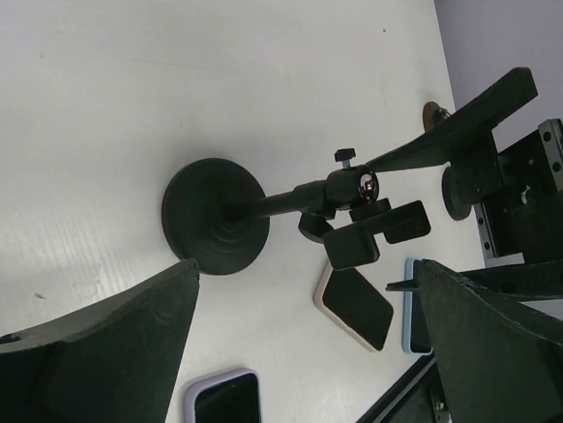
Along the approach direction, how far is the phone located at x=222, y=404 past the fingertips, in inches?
0.3 inches
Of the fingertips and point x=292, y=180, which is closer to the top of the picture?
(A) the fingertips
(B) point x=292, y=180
B
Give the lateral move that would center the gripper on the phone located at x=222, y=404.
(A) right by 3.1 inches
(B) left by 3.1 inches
B
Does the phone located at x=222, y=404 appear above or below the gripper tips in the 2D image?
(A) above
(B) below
B
